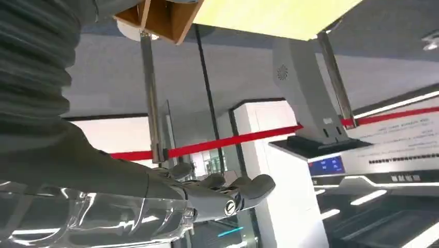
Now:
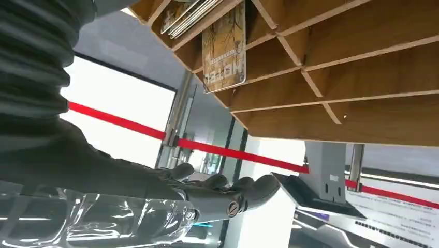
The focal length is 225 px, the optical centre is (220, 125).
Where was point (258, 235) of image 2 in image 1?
[288, 213]
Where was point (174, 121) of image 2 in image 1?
[155, 135]
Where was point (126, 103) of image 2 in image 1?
[107, 147]
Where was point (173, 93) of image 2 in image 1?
[146, 118]
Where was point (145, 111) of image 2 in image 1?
[129, 146]
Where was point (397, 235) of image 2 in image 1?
[410, 157]
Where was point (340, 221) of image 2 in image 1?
[356, 166]
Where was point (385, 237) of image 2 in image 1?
[401, 163]
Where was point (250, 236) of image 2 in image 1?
[282, 218]
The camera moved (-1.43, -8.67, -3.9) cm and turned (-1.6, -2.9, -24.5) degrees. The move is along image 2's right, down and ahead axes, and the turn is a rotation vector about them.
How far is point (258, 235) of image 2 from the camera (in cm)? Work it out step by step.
Same point in image 1: (288, 213)
Lens distortion: small
Corrected for the turn = (288, 213) rotated by (1.6, 2.9, 24.5) degrees = (258, 230)
Disparity in y = 230 - 235 = -5 px, too small to triangulate
Depth ≈ 305.0 cm
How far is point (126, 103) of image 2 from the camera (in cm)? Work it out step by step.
Same point in image 1: (107, 147)
Lens distortion: small
Corrected for the turn = (107, 147) rotated by (1.6, 2.9, 24.5) degrees = (123, 95)
Disparity in y = 95 - 103 = -8 px, too small to triangulate
Depth ≈ 275.2 cm
